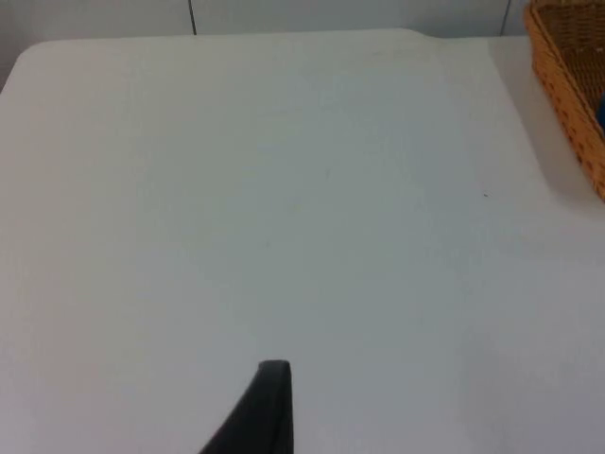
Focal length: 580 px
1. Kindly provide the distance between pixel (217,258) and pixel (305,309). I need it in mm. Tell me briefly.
Straight line: 93 mm.
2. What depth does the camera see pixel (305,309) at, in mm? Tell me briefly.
469 mm.
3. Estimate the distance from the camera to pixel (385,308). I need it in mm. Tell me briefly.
About 470 mm.
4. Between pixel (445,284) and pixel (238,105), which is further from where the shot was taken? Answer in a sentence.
That's pixel (238,105).
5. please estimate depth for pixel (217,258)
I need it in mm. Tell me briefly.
504 mm.
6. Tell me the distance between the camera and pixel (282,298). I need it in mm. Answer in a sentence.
It's about 476 mm away.
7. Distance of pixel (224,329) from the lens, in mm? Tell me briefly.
About 456 mm.
